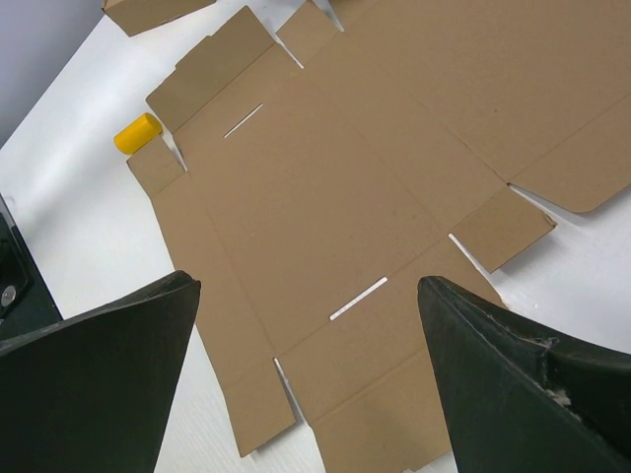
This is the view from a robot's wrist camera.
Which direction, right or left, would you tug the small yellow cylinder located at (x=145, y=127) to get it nearer the middle of the image?
Options: right | left
right
To push the small yellow cylinder located at (x=145, y=127) off the nearer of the photo's left and right edges, which side of it do I poke, right or left?
Options: left | right
right
